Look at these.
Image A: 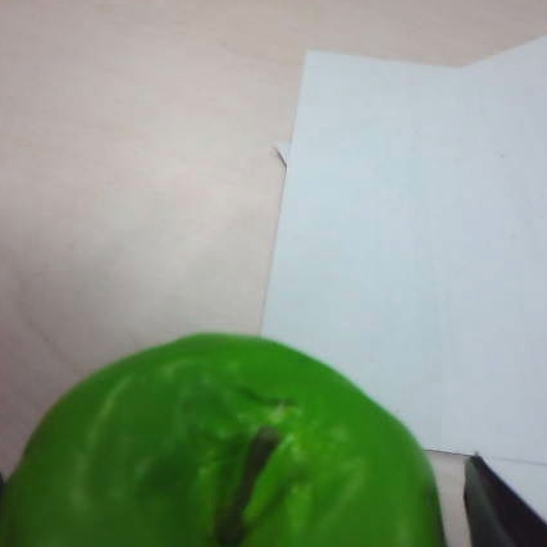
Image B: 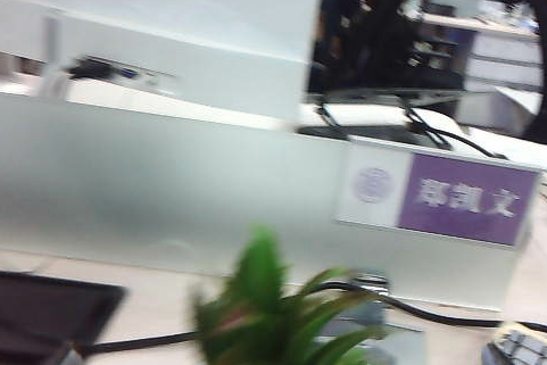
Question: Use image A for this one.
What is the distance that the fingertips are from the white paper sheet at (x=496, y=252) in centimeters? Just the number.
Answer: 14.9

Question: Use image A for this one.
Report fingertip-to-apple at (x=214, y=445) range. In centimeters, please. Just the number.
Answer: 1.0

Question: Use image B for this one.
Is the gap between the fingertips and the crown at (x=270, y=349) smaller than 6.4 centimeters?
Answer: No

